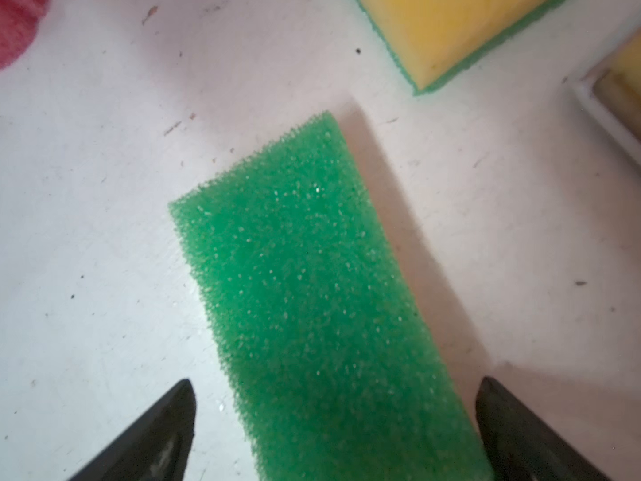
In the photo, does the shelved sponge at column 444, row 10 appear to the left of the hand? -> nope
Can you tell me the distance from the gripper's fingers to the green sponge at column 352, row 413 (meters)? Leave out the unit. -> 0.011
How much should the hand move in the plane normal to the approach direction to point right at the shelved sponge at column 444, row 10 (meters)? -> right 0.036, then up 0.101
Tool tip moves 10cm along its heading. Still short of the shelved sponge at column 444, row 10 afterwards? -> nope
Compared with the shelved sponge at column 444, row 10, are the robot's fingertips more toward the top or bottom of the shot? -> bottom
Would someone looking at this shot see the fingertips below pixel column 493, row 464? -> nope
